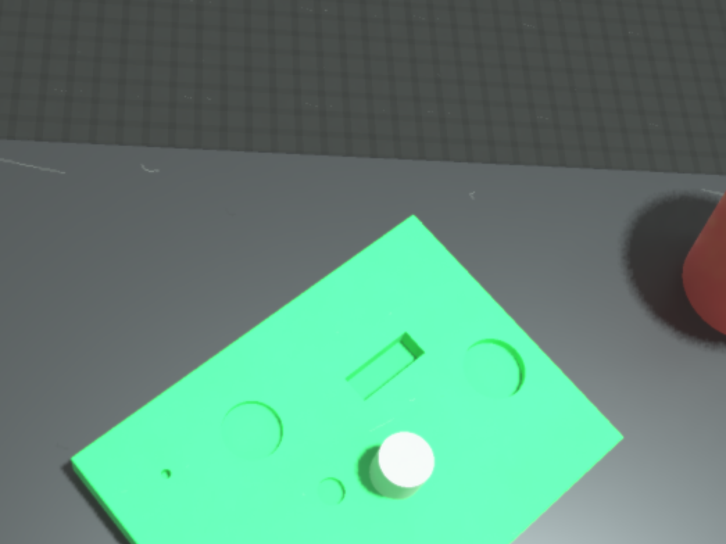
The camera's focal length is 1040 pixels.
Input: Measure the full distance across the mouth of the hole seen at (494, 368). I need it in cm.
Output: 3.1
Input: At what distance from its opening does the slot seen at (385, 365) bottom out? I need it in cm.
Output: 1.1
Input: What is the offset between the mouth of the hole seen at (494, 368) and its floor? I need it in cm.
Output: 0.6
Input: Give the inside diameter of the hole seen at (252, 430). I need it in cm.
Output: 2.7
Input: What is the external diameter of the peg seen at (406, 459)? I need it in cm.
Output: 2.4
